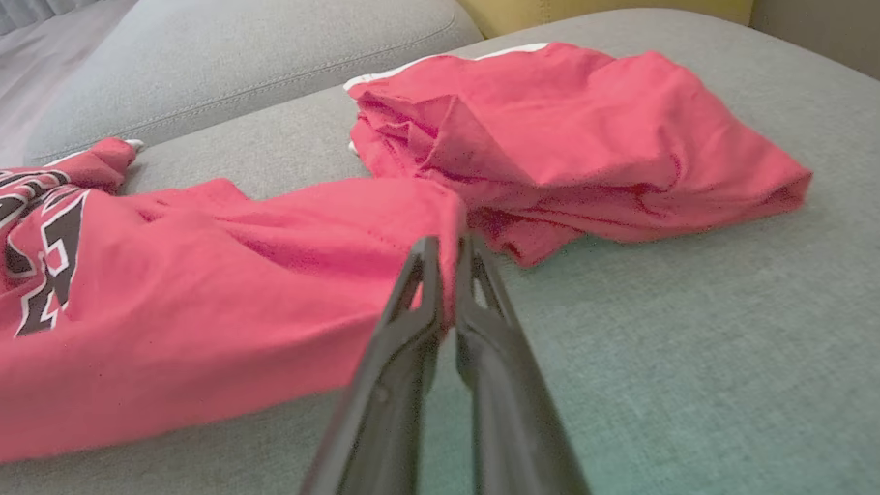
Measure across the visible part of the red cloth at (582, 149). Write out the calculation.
Physical size ≈ 15.6 cm
Opposite edges: (374, 173), (753, 130)
Size in pixels = √((753 - 374)² + (173 - 130)²) = 381 px
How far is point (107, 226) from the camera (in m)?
0.16
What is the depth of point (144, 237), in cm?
14.5
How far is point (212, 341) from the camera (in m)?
0.12
